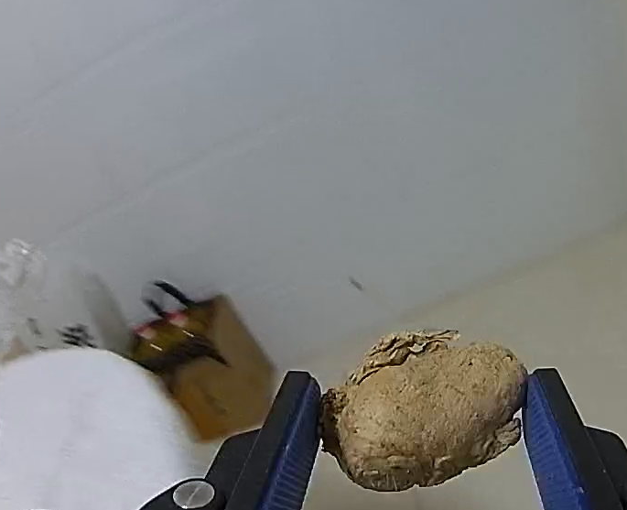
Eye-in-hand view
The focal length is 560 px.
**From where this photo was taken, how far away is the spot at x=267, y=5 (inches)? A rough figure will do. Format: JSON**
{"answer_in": 41}

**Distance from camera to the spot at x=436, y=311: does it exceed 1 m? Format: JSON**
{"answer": true}

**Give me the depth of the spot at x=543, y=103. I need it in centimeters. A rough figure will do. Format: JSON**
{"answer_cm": 115}

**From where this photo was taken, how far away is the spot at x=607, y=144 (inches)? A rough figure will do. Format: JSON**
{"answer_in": 47}

